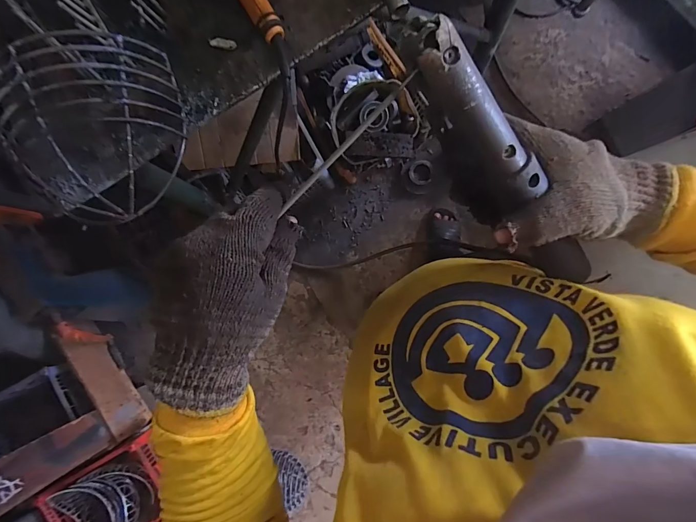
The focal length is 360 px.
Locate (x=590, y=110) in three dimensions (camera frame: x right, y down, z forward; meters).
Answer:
(0.794, -0.493, 1.258)

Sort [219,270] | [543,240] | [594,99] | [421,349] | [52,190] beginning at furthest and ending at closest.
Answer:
1. [594,99]
2. [52,190]
3. [421,349]
4. [543,240]
5. [219,270]

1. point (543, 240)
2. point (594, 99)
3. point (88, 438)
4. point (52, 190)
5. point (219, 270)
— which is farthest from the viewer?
point (594, 99)

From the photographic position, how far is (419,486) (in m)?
0.188

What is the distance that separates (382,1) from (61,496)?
1.533 metres

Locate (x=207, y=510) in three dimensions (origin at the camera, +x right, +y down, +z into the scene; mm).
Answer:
(-106, 187, 259)

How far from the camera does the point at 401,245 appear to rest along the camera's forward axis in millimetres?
1312

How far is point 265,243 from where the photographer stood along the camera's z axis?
24.1 centimetres

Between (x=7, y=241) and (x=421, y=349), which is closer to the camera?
(x=421, y=349)

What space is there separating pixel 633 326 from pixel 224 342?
241 millimetres

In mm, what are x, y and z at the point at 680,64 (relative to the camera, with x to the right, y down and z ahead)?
(1035, -613, 1212)

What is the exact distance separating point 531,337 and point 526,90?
127.4 cm

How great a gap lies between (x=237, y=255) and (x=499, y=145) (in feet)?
0.588

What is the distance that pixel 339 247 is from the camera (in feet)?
4.379

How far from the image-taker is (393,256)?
1.329 meters

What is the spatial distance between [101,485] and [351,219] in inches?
46.96

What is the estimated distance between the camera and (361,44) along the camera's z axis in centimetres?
117.6

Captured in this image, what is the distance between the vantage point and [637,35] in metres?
1.248

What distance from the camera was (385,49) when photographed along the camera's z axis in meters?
1.198

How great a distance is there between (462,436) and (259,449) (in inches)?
6.75

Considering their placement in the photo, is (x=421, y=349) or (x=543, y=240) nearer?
(x=543, y=240)

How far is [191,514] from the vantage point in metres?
0.258

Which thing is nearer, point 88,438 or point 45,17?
point 45,17
